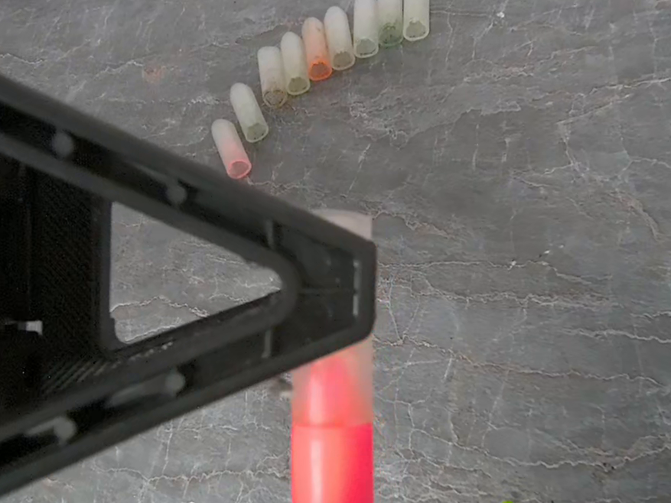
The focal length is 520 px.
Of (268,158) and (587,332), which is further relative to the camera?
(268,158)

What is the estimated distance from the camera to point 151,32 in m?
0.414

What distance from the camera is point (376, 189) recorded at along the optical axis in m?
0.289

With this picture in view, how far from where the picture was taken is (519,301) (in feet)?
0.787

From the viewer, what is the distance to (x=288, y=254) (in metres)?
0.082

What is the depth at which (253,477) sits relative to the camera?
24.5 centimetres

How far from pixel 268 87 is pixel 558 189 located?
18.0cm

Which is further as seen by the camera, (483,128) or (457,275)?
(483,128)

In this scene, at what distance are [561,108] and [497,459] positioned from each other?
167 millimetres

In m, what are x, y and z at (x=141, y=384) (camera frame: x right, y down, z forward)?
(-0.029, 0.019, 0.076)

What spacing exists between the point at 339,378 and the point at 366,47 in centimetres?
27.5

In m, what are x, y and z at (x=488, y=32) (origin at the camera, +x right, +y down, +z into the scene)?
(0.087, -0.116, 0.307)

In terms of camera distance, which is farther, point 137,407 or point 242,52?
point 242,52

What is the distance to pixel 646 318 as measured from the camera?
0.220 metres

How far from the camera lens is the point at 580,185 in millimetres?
253

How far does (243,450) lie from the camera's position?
0.827 feet

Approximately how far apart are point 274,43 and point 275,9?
30 mm

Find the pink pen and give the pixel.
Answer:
[330,474]
